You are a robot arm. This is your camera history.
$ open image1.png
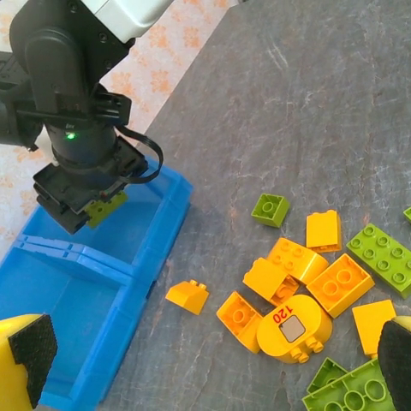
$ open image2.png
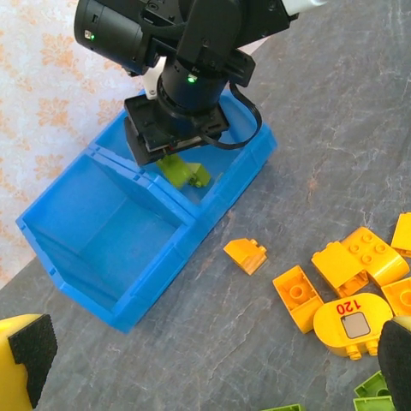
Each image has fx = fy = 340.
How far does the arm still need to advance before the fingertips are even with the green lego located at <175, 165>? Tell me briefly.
0.365 meters forward.
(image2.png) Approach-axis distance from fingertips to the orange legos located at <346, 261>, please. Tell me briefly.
Roughly 0.188 meters ahead of the tips.
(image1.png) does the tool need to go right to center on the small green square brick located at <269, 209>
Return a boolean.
True
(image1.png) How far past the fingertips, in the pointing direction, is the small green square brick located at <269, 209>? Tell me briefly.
0.291 meters more.
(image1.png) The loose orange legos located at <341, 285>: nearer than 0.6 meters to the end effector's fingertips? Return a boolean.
True
